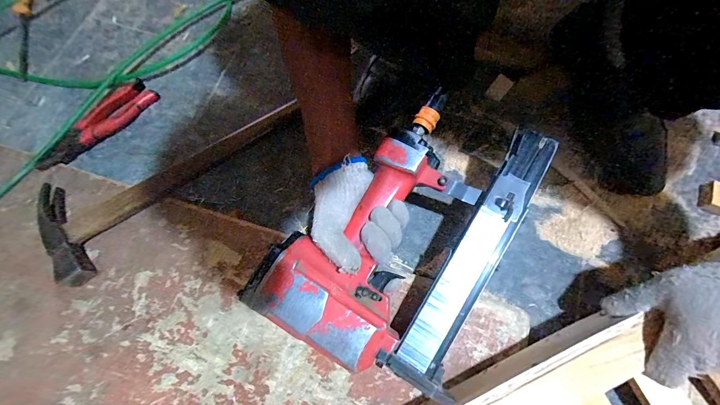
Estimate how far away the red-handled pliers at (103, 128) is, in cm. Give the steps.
Edge pixels: (39, 170), (143, 82)
Actual span across the view ≈ 21.3 cm
Apparent span = √((143 - 39)² + (170 - 82)²) = 136 px
Focal length ≈ 320 px
Distance = focal length · actual span / apparent span = 320 · 21.3 / 136 = 50.1 cm
